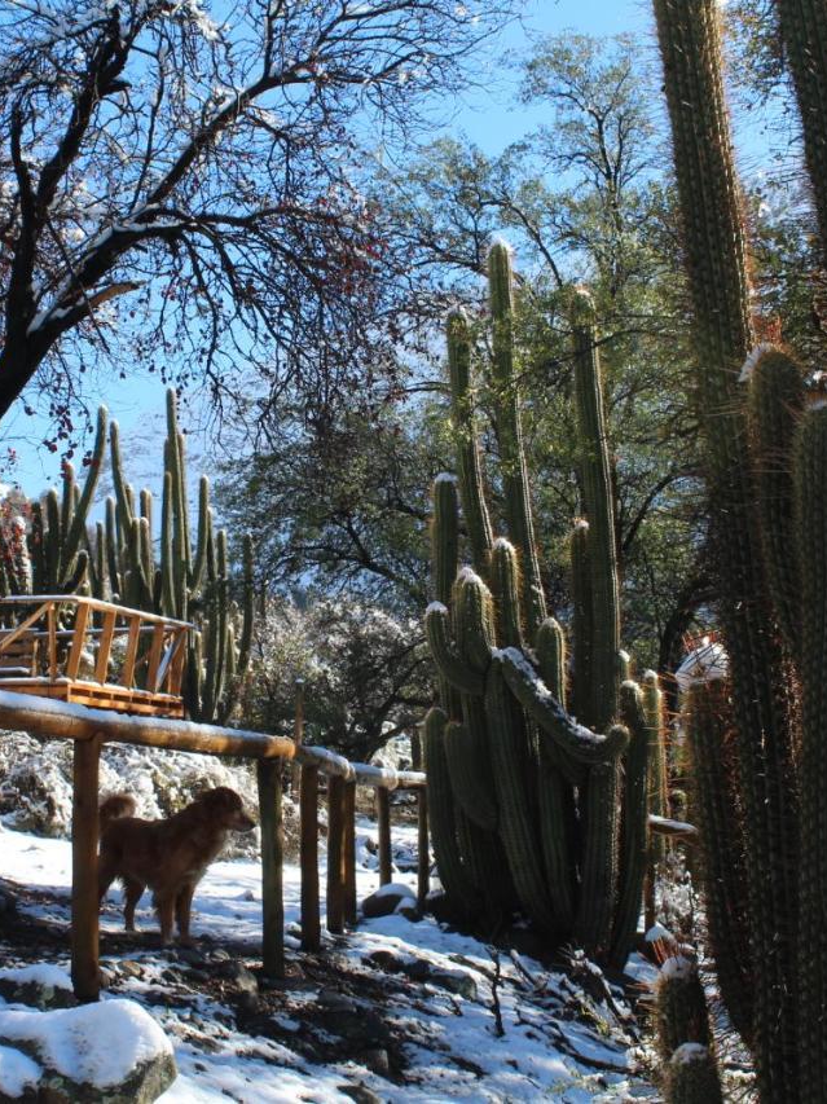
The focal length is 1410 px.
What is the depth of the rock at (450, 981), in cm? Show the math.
Edges: (430, 969), (477, 990)
Physical span ≈ 31.3 cm
Span in pixels = √((477 - 430)² + (990 - 969)²) = 51 px
Distance = focal length × physical span / span in pixels = 1410 × 31.3 / 51 = 865.4 cm
